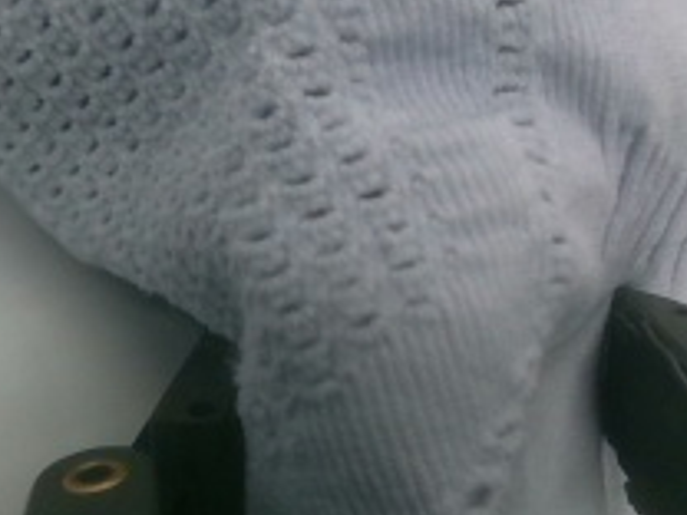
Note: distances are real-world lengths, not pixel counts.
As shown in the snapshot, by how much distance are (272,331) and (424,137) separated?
0.03 metres

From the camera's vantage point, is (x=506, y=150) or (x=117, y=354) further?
(x=117, y=354)

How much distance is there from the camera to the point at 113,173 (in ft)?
0.27

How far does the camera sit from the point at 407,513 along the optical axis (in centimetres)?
7.1

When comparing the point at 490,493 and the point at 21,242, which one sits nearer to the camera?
the point at 490,493

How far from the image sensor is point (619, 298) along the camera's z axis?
9.5cm

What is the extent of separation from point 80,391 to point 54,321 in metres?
0.01

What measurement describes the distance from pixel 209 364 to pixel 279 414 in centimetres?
1.3

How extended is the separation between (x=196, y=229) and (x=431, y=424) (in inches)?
1.24

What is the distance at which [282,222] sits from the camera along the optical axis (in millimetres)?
72

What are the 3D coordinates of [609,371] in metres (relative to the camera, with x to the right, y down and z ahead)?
(0.036, 0.015, 0.094)

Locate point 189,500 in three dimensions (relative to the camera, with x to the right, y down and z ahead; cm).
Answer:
(-1.6, 2.5, 7.3)

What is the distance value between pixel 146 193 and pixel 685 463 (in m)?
0.07

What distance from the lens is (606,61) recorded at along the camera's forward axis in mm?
91

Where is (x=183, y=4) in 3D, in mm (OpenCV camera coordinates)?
(-17, -26, 78)

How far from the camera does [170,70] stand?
0.08 meters

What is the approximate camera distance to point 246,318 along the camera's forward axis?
0.07 metres

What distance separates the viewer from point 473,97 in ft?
0.27

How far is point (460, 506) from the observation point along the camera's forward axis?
0.236ft
